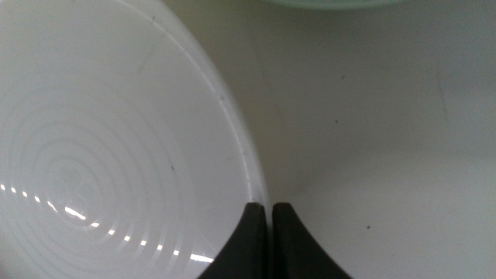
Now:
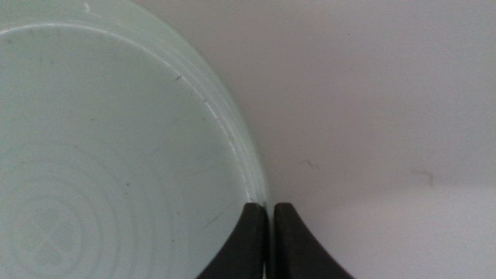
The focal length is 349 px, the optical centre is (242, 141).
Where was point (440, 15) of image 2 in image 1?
out of view
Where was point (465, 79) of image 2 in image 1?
out of view
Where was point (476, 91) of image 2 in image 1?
out of view
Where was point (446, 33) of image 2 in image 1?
out of view
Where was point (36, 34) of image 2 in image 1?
out of view
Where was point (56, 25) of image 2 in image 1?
out of view
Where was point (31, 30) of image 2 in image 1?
out of view
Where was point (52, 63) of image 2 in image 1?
out of view
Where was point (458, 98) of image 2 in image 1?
out of view
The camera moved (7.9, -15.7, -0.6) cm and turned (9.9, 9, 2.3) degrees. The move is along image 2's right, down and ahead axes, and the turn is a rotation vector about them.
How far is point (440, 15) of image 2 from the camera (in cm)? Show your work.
Same point in image 1: out of view, so can't triangulate
Depth: about 12.6 cm
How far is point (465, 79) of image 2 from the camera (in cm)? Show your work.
Same point in image 1: out of view, so can't triangulate
Depth: about 12.4 cm
